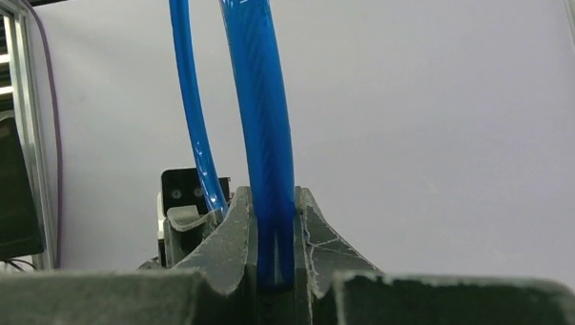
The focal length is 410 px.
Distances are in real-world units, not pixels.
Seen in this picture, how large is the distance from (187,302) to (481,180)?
30.89 inches

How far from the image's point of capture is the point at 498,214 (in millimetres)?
732

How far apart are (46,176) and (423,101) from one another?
0.693 metres

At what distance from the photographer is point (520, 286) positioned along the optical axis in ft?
0.114

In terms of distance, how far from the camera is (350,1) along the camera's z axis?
29.73 inches

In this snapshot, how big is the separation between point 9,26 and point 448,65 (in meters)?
0.811

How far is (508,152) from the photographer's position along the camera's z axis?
2.417 ft

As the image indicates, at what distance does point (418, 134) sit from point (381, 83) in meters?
0.113

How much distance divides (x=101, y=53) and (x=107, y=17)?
0.070 metres

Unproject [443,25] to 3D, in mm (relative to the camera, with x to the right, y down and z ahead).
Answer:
(288, -253, 750)

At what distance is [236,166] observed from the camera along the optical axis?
0.744m

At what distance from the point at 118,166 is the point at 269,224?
70.5 centimetres

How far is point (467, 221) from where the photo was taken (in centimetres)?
73.2

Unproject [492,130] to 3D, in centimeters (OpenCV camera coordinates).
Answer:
(36.8, -5.9, 73.9)

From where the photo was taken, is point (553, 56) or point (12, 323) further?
point (553, 56)

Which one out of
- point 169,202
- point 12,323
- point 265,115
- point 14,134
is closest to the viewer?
point 12,323

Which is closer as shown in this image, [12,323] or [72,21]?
[12,323]

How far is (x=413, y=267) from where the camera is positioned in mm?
729

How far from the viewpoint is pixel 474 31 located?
749mm

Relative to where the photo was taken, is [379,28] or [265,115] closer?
[265,115]

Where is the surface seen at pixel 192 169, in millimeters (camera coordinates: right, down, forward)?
(-79, 5, 343)

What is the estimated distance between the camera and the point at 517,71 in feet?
2.440

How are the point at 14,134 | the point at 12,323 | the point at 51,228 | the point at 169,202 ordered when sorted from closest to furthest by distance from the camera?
1. the point at 12,323
2. the point at 169,202
3. the point at 14,134
4. the point at 51,228
